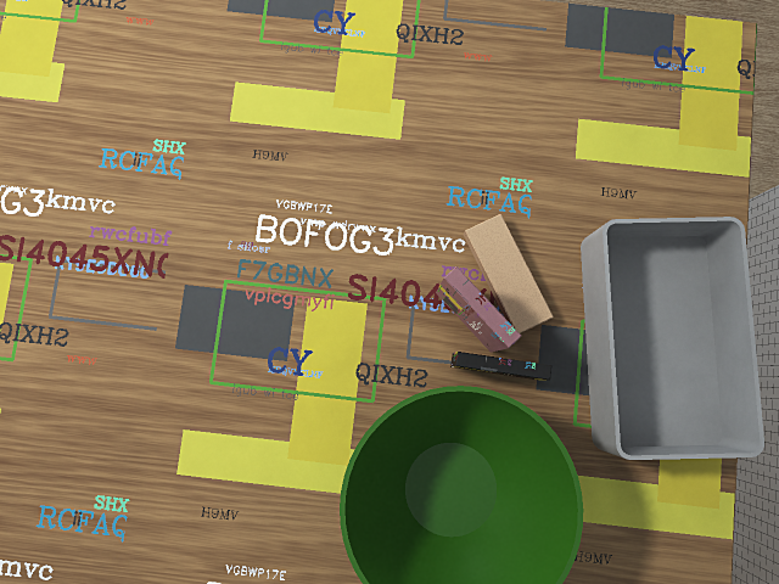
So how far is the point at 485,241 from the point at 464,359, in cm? 10.6 centimeters
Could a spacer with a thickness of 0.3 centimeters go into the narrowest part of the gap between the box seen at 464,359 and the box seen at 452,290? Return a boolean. true
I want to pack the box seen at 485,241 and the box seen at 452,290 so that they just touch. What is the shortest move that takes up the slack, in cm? 1.2 centimeters
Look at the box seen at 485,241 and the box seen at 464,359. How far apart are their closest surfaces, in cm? 2.2 centimeters
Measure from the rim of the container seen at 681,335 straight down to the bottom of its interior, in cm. 5.6 centimeters
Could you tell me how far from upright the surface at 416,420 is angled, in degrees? 32°
